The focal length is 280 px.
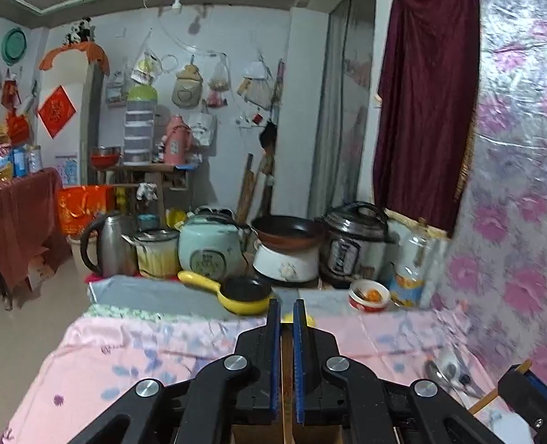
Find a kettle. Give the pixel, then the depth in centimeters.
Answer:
[110, 245], 85.8 centimeters

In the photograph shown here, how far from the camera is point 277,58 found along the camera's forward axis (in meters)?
2.16

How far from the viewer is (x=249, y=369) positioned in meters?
0.08

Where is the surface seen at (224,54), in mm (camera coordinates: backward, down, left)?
(-2114, -1442, 432)

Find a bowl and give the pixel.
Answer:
[368, 294]

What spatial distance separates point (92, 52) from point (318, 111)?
1983 millimetres

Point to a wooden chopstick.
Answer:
(286,402)

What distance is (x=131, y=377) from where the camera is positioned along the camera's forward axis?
44.6 cm

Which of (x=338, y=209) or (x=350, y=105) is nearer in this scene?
(x=338, y=209)

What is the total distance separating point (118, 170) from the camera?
6.385 ft

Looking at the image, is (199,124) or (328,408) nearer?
(328,408)

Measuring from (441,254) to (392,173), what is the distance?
0.42 metres

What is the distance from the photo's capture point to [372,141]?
122.2 cm

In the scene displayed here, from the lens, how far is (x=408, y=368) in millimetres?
523

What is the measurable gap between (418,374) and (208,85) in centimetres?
241.1

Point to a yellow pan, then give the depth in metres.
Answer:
(239, 291), 0.759 metres

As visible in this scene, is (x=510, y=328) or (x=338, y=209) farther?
(x=338, y=209)

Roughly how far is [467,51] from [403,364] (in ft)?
2.74

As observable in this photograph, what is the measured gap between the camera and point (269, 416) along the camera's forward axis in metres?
0.06

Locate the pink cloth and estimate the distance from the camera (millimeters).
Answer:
(138,365), 481 millimeters

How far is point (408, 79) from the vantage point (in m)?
0.91

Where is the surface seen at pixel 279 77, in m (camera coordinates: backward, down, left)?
(-2.208, -1.242, -0.040)
